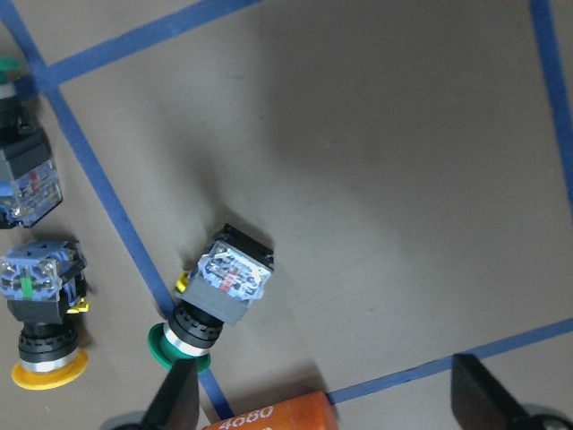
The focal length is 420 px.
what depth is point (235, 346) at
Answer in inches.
10.2in
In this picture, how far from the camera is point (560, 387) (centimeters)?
26.8cm
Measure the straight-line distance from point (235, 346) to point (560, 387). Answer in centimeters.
21.2cm
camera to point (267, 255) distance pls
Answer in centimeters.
22.6cm
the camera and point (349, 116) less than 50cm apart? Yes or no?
Yes
